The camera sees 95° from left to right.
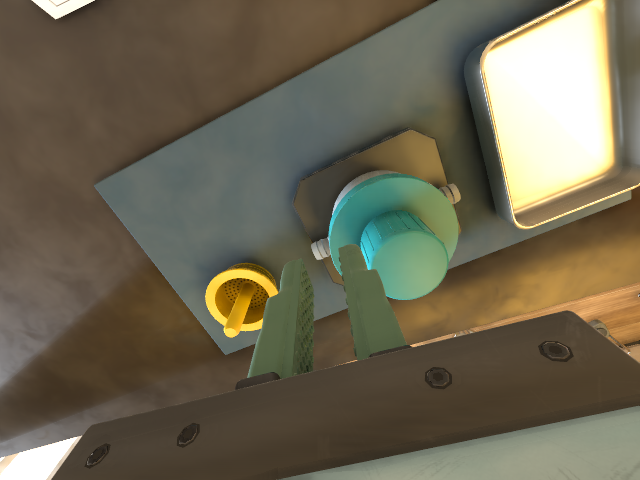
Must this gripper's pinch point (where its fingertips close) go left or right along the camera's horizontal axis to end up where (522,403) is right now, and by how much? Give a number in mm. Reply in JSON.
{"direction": "right", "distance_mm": 29}

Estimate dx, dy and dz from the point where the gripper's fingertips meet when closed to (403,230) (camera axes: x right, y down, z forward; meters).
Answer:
(0.045, -0.020, 0.016)

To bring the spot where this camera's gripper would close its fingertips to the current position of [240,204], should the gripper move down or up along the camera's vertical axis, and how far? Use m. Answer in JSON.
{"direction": "up", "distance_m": 0.048}

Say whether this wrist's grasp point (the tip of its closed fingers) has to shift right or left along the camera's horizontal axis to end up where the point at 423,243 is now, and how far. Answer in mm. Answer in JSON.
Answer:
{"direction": "right", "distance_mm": 57}

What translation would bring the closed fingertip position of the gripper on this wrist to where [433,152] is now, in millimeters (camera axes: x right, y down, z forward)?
(90, -86, 87)

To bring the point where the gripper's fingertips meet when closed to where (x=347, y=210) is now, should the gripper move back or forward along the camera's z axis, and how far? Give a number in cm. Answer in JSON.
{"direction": "forward", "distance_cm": 5.0}

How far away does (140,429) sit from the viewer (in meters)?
0.064

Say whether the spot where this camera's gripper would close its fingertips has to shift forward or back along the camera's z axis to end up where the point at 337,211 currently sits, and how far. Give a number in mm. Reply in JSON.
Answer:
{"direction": "forward", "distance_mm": 54}

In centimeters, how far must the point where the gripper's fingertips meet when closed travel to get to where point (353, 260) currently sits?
2.6

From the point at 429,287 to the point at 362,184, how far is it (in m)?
0.081

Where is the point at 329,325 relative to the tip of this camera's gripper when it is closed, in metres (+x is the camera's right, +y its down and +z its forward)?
(0.008, 0.083, 0.182)

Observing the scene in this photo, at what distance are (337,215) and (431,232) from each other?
0.207 feet

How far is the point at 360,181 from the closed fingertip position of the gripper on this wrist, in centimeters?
10.3

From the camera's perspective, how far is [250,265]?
0.286m

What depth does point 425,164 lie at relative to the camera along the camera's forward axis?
0.243 m

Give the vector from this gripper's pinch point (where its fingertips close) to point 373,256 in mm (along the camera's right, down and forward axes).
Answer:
(29, -5, 21)

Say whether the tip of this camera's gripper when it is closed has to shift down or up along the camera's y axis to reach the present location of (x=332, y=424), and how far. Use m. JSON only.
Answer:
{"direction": "down", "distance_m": 0.018}

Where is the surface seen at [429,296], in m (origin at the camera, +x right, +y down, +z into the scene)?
(0.120, 0.062, 0.320)

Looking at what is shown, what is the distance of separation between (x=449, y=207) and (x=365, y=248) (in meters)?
0.067

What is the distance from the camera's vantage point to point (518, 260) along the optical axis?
0.996ft
